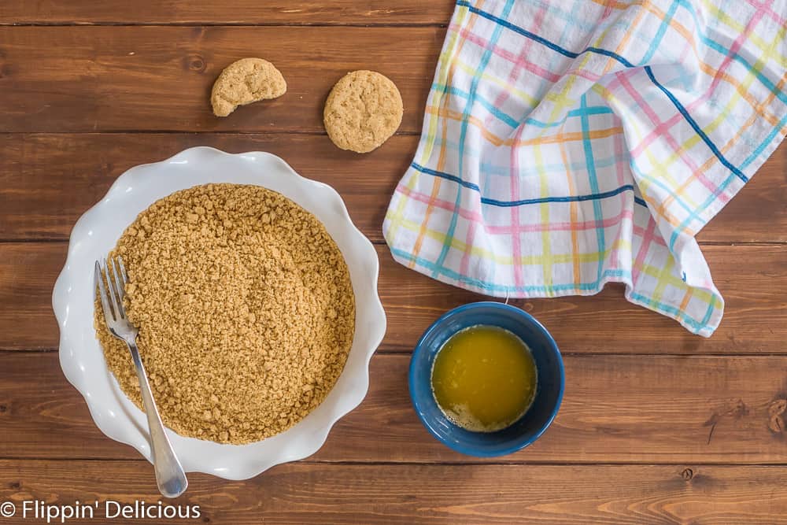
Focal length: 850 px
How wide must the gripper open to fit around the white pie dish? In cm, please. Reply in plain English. Close to 26.8cm.
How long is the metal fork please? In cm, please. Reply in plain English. Maybe 19.5cm.
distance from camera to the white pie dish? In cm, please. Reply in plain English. I'd estimate 68.2cm.
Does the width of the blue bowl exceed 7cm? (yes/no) yes
